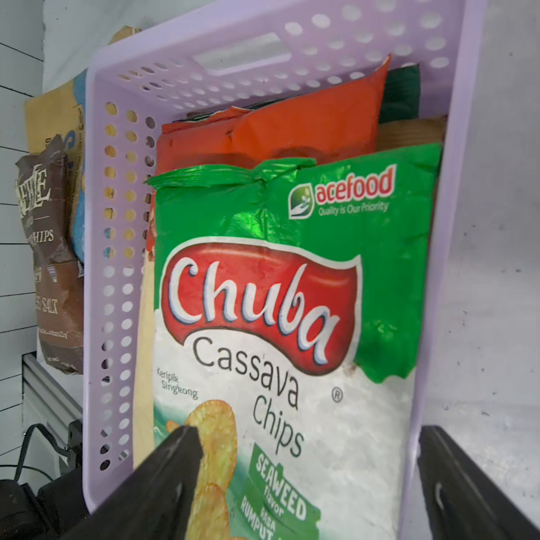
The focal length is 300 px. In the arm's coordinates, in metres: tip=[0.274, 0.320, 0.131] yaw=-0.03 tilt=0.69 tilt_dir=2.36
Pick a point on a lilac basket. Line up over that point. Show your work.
Lilac basket: at (240, 51)
Spot straight below the gripper: (362, 393)
Gap right in the image ≈ -0.079 m
Gap up in the image ≈ 0.169 m
Image right, in the arm's axes = (cos(yaw), sin(yaw)) = (cos(-0.03), sin(-0.03)) = (1.000, -0.030)
Image up, in the arm's axes = (-sin(yaw), cos(yaw)) = (0.030, 1.000)
Move = gap right * image right + gap up * image up = -0.079 * (1.000, -0.030) + 0.169 * (0.030, 1.000) = (-0.074, 0.171) m
New position = tip + move = (0.274, 0.320) + (-0.074, 0.171) = (0.200, 0.491) m
Distance to move = sqrt((-0.074)^2 + 0.171^2) = 0.186 m
Lined up before the move (within 0.02 m)? 0.186 >= 0.02, so no
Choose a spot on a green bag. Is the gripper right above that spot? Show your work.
Green bag: at (291, 259)
Spot straight below the gripper: (362, 393)
Gap right in the image ≈ -0.038 m
Gap up in the image ≈ 0.055 m
Image right, in the arm's axes = (cos(yaw), sin(yaw)) = (cos(-0.03), sin(-0.03)) = (1.000, -0.030)
Image up, in the arm's axes = (-sin(yaw), cos(yaw)) = (0.030, 1.000)
Move = gap right * image right + gap up * image up = -0.038 * (1.000, -0.030) + 0.055 * (0.030, 1.000) = (-0.036, 0.056) m
New position = tip + move = (0.274, 0.320) + (-0.036, 0.056) = (0.238, 0.376) m
Distance to move = sqrt((-0.036)^2 + 0.056^2) = 0.067 m
Lined up (within 0.02 m)? 0.067 >= 0.02, so no
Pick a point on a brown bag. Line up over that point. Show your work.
Brown bag: at (42, 181)
Spot straight below the gripper: (362, 393)
Gap right in the image ≈ -0.419 m
Gap up in the image ≈ 0.145 m
Image right, in the arm's axes = (cos(yaw), sin(yaw)) = (cos(-0.03), sin(-0.03)) = (1.000, -0.030)
Image up, in the arm's axes = (-sin(yaw), cos(yaw)) = (0.030, 1.000)
Move = gap right * image right + gap up * image up = -0.419 * (1.000, -0.030) + 0.145 * (0.030, 1.000) = (-0.415, 0.158) m
New position = tip + move = (0.274, 0.320) + (-0.415, 0.158) = (-0.141, 0.478) m
Distance to move = sqrt((-0.415)^2 + 0.158^2) = 0.444 m
Lined up before the move (within 0.02 m)? 0.444 >= 0.02, so no
